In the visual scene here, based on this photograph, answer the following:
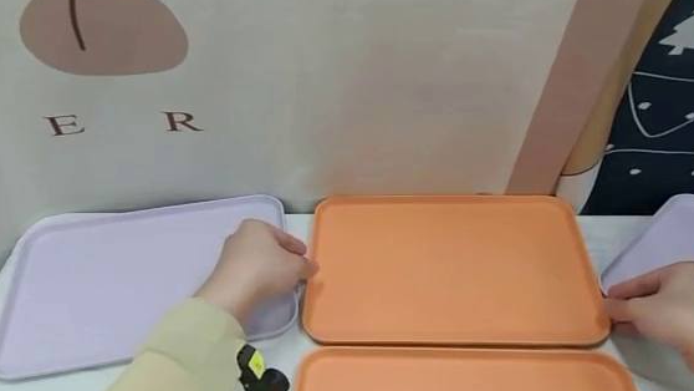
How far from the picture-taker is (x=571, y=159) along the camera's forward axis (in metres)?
0.627

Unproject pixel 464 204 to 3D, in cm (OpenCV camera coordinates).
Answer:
(13.9, 1.2, 69.1)

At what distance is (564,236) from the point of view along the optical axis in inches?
25.64

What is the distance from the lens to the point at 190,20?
527mm

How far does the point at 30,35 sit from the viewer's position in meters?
0.532

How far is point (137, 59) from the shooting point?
560mm

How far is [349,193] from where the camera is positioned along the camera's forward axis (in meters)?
0.703

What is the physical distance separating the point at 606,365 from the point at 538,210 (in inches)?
8.38

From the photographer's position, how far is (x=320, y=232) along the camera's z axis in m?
0.679

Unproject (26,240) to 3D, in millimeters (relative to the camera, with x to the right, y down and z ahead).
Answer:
(-369, 57, 681)

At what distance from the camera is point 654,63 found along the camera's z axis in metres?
0.567

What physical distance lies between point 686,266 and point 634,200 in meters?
0.224

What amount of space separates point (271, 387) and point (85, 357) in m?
0.291

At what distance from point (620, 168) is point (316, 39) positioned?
0.393 m

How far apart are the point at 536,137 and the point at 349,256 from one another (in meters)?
0.247

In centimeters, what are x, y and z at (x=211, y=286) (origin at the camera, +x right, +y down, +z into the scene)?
(-10.8, 8.0, 46.8)

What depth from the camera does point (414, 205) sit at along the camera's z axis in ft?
2.274

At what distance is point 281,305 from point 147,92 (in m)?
0.276
